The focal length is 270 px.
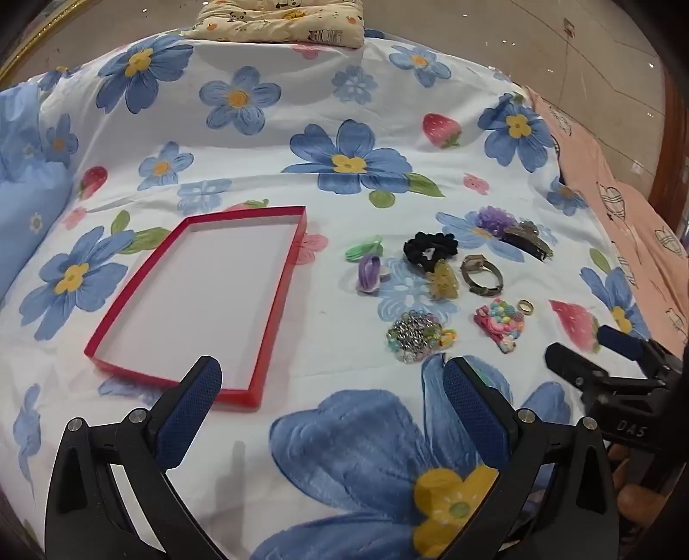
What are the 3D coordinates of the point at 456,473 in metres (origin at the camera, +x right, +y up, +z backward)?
(0.087, -0.132, -0.135)

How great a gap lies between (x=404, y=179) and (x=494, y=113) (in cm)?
40.7

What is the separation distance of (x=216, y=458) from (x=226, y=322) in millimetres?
144

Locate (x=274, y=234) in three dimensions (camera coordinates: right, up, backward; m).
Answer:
(-0.082, 0.070, -0.373)

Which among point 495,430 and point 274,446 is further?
point 274,446

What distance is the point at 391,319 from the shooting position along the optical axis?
259 mm

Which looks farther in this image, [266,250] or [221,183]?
[221,183]

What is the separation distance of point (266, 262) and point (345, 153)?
0.375 metres

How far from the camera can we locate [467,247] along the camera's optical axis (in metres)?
0.346

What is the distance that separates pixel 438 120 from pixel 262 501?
0.784 m

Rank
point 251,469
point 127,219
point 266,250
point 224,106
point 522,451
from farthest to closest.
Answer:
point 224,106 → point 127,219 → point 266,250 → point 251,469 → point 522,451

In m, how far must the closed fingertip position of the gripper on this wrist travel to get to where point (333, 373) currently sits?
0.087

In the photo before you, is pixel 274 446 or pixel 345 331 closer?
pixel 274 446

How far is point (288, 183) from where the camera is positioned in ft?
1.548

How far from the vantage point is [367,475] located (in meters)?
0.140

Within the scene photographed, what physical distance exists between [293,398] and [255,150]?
0.527 m

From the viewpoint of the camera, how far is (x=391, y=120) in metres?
0.558

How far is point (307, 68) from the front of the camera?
1.514 feet

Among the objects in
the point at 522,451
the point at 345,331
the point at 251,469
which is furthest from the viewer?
the point at 345,331

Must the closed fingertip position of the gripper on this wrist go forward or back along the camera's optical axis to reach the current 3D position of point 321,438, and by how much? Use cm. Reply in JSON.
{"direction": "forward", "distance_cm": 2.0}

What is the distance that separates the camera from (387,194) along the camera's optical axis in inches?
18.39

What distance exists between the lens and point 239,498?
0.122 m

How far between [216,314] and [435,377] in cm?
22.1

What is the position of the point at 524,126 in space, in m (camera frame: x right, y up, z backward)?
(0.545, 0.444, -0.503)

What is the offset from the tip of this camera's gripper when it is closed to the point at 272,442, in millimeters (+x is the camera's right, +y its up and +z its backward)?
(-37, -64, -11)

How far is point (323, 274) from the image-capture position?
1.013 ft

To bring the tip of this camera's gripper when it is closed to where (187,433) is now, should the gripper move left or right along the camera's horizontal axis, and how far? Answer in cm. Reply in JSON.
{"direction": "left", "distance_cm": 5.0}
